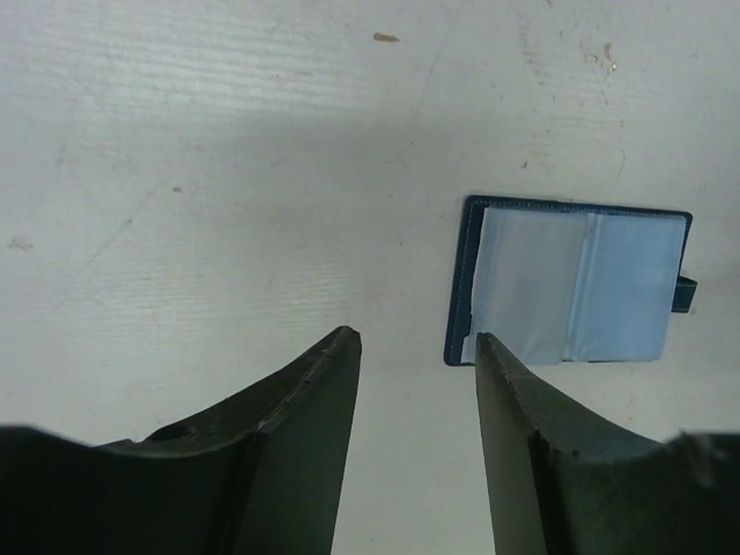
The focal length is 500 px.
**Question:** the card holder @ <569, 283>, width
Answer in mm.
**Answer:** 98 mm

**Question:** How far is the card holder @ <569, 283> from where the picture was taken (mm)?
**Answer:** 302 mm

